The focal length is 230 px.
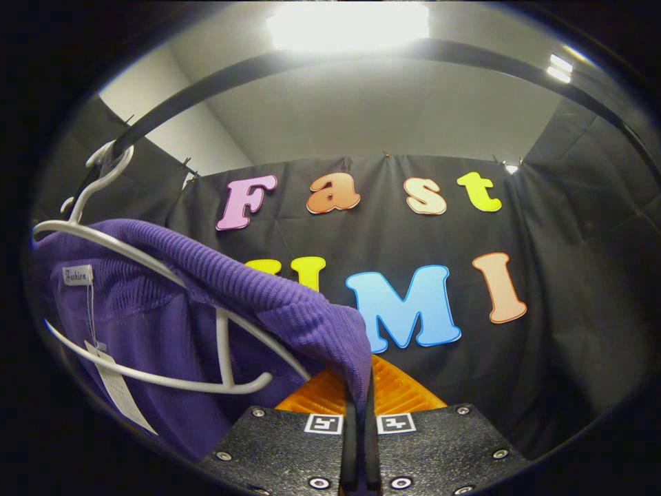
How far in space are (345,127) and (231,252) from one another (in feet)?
6.40

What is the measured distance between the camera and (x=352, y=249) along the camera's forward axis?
2.499 ft

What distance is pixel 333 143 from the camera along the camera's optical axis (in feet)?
7.43

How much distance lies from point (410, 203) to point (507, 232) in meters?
0.43

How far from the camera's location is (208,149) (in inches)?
73.25

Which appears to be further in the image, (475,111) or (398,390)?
(475,111)

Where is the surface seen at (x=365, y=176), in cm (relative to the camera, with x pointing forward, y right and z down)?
(92.6, 15.0, -36.4)

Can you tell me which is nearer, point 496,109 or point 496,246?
point 496,246

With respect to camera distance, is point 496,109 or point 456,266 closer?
point 456,266

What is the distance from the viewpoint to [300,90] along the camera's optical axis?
5.014 feet

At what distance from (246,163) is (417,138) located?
2.08 metres

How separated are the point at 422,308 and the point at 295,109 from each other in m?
2.20

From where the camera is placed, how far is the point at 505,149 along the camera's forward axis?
186.9 cm

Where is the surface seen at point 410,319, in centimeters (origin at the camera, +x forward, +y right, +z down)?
(60.5, 23.8, 24.9)

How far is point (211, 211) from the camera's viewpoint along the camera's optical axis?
92.5 centimetres

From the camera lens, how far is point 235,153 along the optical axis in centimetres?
223.9

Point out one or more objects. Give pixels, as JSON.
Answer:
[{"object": "paper tag", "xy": [118, 393]}, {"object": "purple garment", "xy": [194, 304]}]

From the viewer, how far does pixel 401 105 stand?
165.0 centimetres
